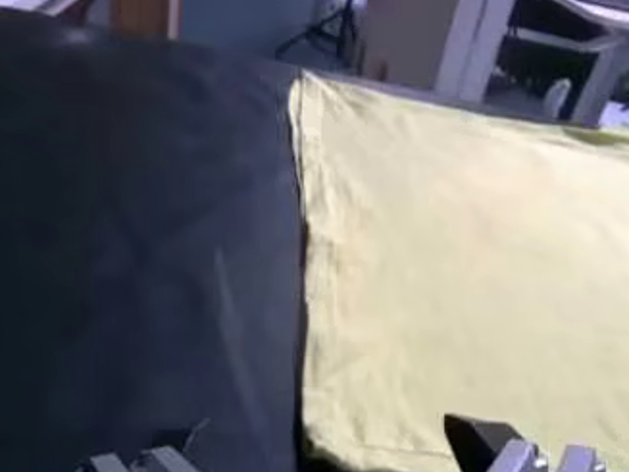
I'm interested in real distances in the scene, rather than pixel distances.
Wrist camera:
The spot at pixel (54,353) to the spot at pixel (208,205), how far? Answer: Roughly 161 mm.
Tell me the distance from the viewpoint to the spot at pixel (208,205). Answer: Roughly 414 mm.
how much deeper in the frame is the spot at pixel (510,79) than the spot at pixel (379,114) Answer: Roughly 3351 mm.
